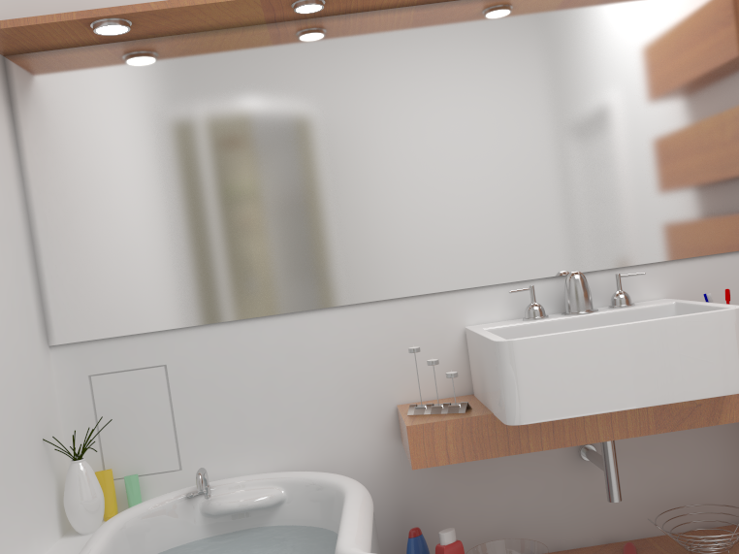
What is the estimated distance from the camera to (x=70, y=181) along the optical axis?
2.64 m

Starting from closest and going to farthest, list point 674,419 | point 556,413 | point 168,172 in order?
point 556,413 → point 674,419 → point 168,172

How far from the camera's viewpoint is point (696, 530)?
2613mm

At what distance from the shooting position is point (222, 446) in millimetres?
2674

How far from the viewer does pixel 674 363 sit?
85.5 inches

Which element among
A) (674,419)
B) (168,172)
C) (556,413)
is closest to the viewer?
(556,413)

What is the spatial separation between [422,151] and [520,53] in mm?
430

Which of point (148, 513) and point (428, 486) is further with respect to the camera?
point (428, 486)

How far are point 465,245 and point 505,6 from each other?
0.75 metres

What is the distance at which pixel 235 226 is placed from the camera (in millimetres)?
2659

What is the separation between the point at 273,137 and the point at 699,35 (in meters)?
1.37

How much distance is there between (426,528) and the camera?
2703 millimetres

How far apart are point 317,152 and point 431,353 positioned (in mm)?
717

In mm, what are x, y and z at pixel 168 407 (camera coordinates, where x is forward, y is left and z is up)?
(2666, 625, -404)

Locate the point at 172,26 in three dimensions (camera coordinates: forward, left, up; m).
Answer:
(2.55, 0.58, 0.73)

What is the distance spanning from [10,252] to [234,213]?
2.13 ft

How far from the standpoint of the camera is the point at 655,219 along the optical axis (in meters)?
2.71

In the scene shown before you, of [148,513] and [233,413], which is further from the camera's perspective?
[233,413]

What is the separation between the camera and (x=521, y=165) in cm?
269

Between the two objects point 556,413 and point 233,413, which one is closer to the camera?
point 556,413

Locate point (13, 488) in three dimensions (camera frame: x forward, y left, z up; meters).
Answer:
(2.21, 0.92, -0.55)

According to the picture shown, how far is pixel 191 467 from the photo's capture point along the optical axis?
267 centimetres

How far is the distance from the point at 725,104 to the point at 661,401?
3.56 ft
